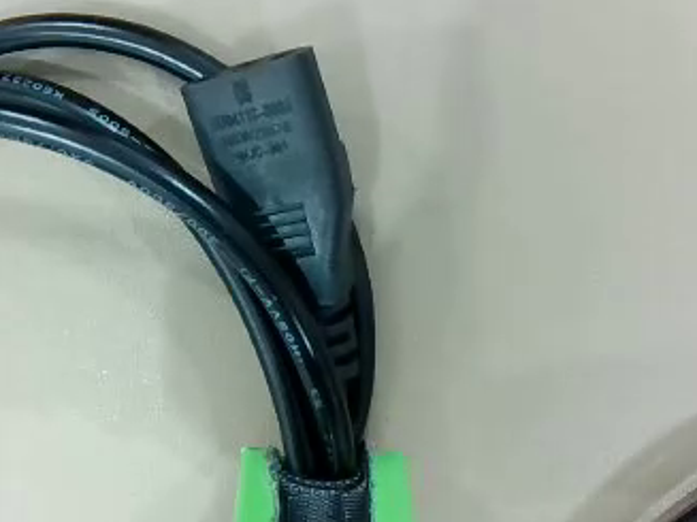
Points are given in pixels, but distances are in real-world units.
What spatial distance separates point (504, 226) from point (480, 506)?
0.063 m

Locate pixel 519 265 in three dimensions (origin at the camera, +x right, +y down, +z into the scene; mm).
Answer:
(34, 1, 152)

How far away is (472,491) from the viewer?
0.164 metres

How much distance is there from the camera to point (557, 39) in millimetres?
141

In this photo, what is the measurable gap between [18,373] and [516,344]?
10.8 centimetres

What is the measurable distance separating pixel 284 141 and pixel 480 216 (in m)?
0.046

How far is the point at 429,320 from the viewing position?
6.09 inches

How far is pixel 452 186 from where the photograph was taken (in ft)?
0.485

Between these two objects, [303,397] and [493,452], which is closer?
[303,397]

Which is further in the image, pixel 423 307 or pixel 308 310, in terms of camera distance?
pixel 423 307

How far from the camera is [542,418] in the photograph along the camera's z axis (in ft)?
0.525

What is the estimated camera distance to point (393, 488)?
12.2 cm

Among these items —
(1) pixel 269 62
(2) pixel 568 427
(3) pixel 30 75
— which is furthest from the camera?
(2) pixel 568 427

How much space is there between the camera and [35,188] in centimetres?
14.8

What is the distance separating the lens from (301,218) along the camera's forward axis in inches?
5.02

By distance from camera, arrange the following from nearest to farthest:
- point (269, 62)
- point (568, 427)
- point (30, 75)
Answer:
point (269, 62) < point (30, 75) < point (568, 427)

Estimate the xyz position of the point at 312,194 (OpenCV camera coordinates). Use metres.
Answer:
(-0.006, -0.011, 0.126)

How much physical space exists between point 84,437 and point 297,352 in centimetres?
6.4

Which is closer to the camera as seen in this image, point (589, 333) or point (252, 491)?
point (252, 491)

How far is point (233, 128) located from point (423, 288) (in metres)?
0.052

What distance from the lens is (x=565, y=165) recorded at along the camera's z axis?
0.147 m

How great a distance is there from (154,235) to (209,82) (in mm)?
41

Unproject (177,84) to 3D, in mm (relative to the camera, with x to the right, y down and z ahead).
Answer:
(-33, -34, 143)
